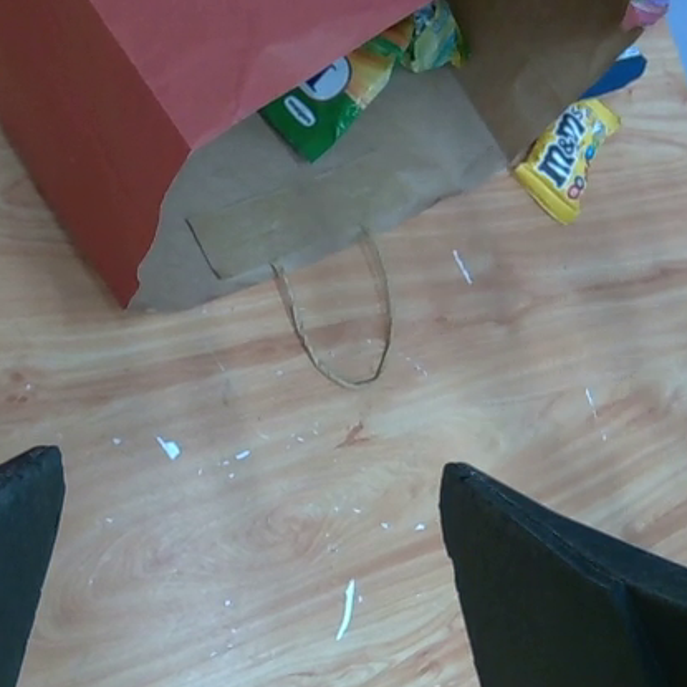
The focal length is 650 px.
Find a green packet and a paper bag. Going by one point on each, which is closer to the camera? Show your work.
Green packet: pixel (317, 111), depth: about 41.0 cm
Paper bag: pixel (126, 95), depth: about 21.3 cm
Depths: 21.3 < 41.0
Closer: paper bag
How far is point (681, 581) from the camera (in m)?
0.08
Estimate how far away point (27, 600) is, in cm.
12.9
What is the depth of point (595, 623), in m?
0.08
